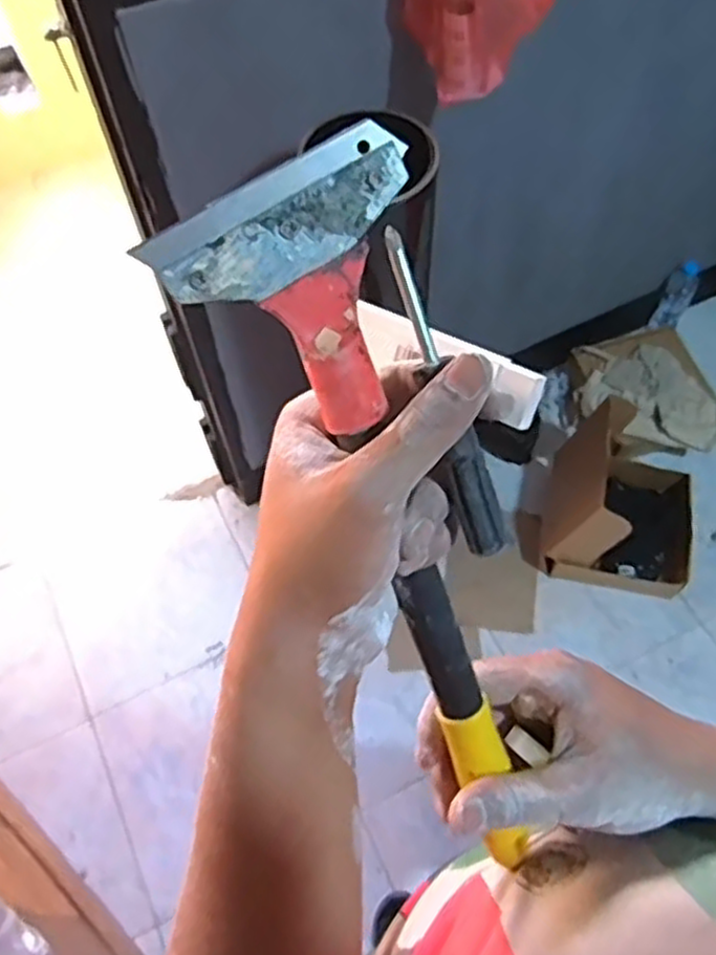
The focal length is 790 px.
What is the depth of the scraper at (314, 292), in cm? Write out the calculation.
Endpoints: (177, 224), (513, 768)
Physical size ≈ 27.3 cm
Size in pixels = √((513 − 177)² + (768 − 224)²) = 639 px
Depth = focal length × physical size ÷ size in pixels = 790 × 27.3 ÷ 639 = 33.8 cm
